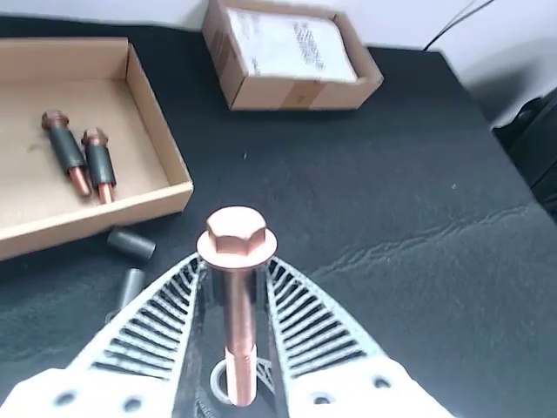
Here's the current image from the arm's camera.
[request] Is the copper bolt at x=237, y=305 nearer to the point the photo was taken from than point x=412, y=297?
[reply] yes
